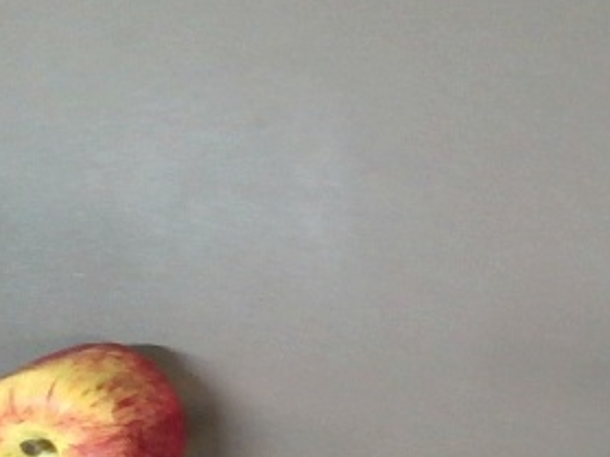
Operator: Under 120 millimeters from the camera, the apple at (68, 444)?
(A) Yes (B) No
Robot: B
Operator: Under 400 millimeters from the camera, the point at (532, 311)?
(A) No (B) Yes
Robot: B
Operator: Under 660 millimeters from the camera, the point at (193, 130)?
(A) No (B) Yes
Robot: B
Operator: Under 200 millimeters from the camera, the point at (250, 99)?
(A) Yes (B) No
Robot: B
Operator: Under 190 millimeters from the camera, the point at (458, 287)?
(A) No (B) Yes
Robot: A
Operator: Under 700 millimeters from the camera, the point at (582, 62)?
(A) Yes (B) No
Robot: A
Operator: How far away does the point at (274, 440) sit from the point where this was shot?
(A) 333 millimeters (B) 1365 millimeters (C) 674 millimeters
Robot: A
Operator: Estimate the distance from the camera to the point at (112, 62).
(A) 354 millimeters (B) 714 millimeters (C) 176 millimeters
Robot: A
